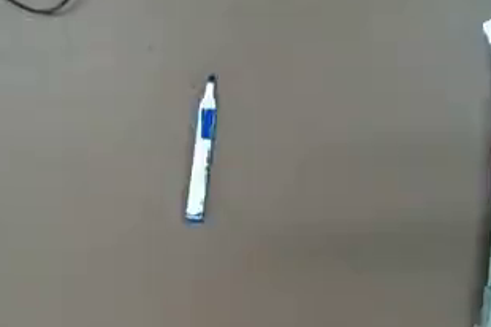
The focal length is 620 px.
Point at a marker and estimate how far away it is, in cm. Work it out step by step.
Position in the image: (200, 151)
Opposite edges: (194, 223), (212, 74)
Span in the image = √((212 − 194)² + (223 − 74)²) = 150 px
Actual span ≈ 13.9 cm
Depth = focal length × actual span ÷ span in the image = 620 × 13.9 ÷ 150 = 57.5 cm
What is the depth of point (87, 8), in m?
0.562
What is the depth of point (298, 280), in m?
0.593
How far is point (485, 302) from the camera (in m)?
0.581
